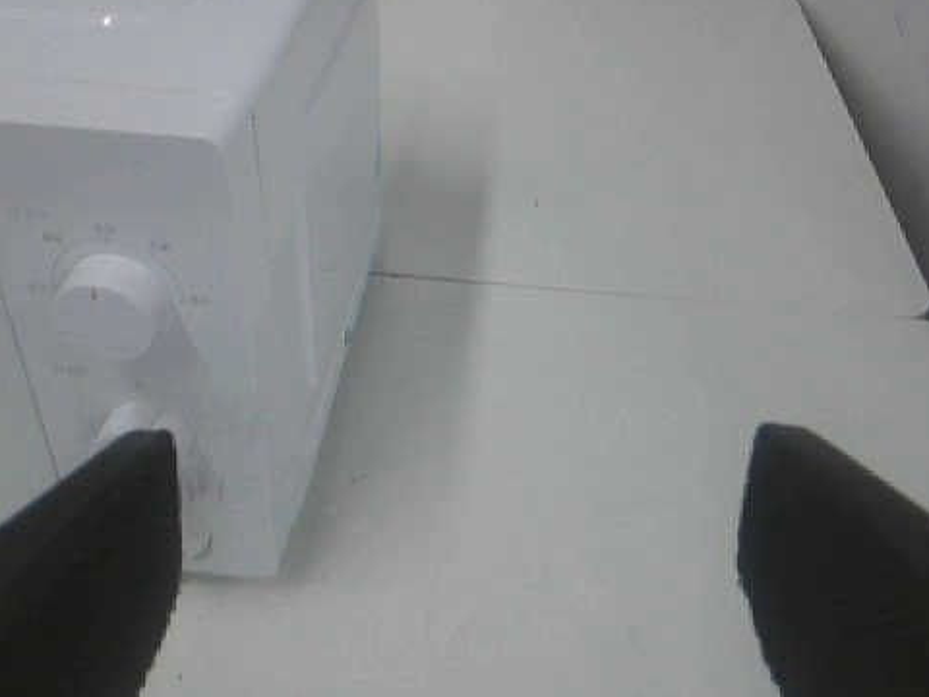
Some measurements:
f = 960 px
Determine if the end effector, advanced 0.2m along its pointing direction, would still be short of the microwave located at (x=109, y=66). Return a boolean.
true
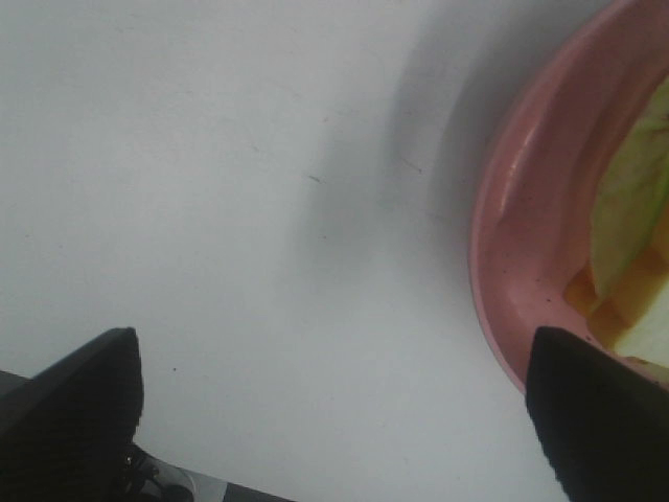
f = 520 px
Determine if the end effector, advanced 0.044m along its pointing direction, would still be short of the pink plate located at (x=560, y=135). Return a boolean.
true
